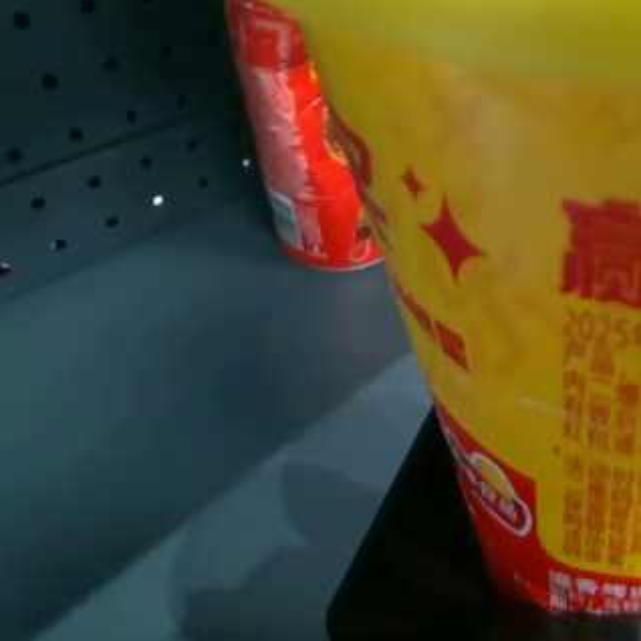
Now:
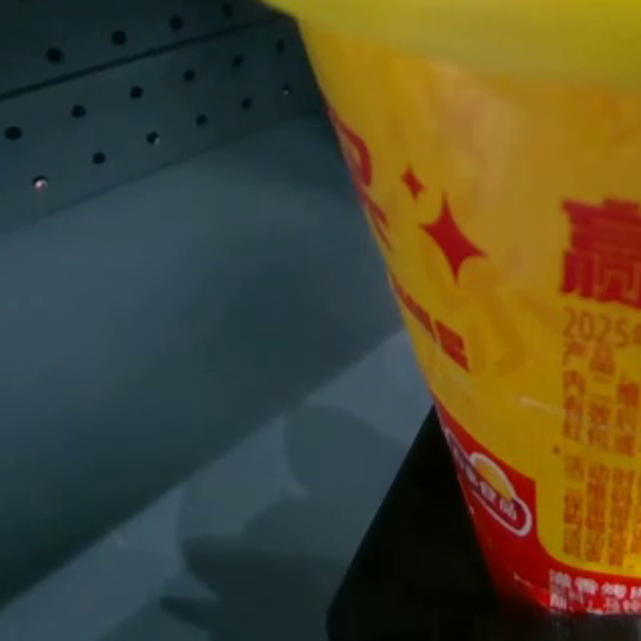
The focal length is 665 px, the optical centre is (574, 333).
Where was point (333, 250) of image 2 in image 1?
[288, 319]
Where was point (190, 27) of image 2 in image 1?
[145, 118]
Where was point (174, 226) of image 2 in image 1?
[134, 305]
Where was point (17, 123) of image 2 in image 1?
out of view
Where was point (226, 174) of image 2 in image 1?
[185, 251]
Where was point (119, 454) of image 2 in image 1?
[75, 532]
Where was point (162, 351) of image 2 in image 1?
[119, 428]
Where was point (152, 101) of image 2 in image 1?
[109, 189]
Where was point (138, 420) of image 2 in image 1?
[94, 497]
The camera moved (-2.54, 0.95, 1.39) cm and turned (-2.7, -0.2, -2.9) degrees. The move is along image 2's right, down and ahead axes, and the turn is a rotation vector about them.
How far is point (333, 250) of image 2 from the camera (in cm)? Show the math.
In image 1: (288, 319)
Lens distortion: small
Without the rotation = (288, 319) rotated by (2.7, 0.2, 2.9) degrees = (292, 273)
Shift in x = 292 - 333 = -41 px
Pixels from centre = 292 - 574 = -282 px
Depth = (focal length * move right - pixels from centre * move ahead) / shift = (665 * (-2.54) - (-282) * 1.39) / (-41) = (-1689.1 - (-391.98)) / (-41) = -1297.12 / (-41) = 31.6 cm
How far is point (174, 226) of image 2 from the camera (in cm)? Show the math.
In image 1: (134, 305)
Lens distortion: small
Without the rotation = (134, 305) rotated by (2.7, 0.2, 2.9) degrees = (138, 251)
Shift in x = 138 - 174 = -36 px
Pixels from centre = 138 - 574 = -436 px
Depth = (focal length * move right - pixels from centre * move ahead) / shift = (665 * (-2.54) - (-436) * 1.39) / (-36) = (-1689.1 - (-606.04)) / (-36) = -1083.06 / (-36) = 30.1 cm
